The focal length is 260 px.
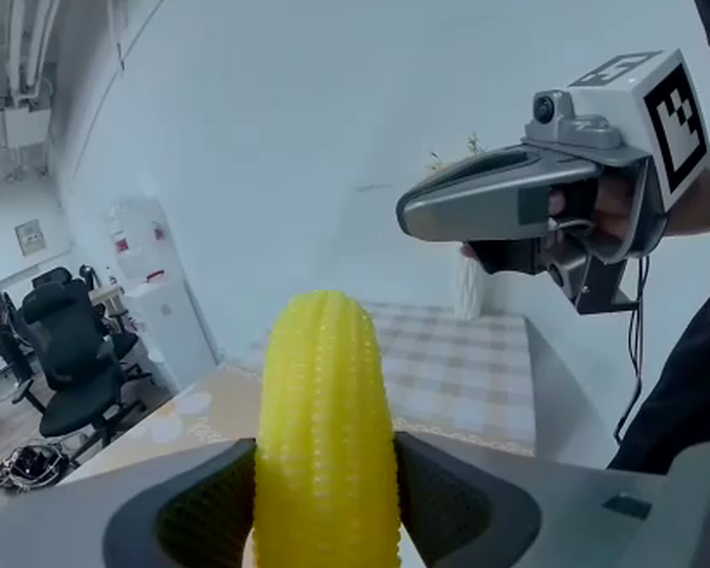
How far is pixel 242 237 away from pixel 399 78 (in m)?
0.720

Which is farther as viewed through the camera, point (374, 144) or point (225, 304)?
point (225, 304)

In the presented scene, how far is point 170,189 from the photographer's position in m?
1.045

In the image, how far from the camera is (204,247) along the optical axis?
1.067 meters

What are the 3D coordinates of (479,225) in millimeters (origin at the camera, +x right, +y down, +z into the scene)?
(63, -30, 129)

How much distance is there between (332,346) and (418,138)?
23.29 inches

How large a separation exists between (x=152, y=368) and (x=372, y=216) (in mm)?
2093

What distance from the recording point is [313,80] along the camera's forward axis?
1.948 feet

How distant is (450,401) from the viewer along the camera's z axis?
1.176 ft

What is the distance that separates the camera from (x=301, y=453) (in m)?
0.065

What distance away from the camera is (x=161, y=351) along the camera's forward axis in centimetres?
113.7

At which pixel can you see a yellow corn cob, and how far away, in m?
(323,515), 0.054 m

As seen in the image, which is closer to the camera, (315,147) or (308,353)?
(308,353)

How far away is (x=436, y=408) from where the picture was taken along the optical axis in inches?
13.78

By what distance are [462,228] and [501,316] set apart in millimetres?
519

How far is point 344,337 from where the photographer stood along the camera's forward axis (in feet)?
0.314

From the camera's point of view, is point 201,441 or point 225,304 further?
point 225,304

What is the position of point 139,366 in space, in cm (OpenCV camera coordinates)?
(-193.0, 71.7, 179.3)
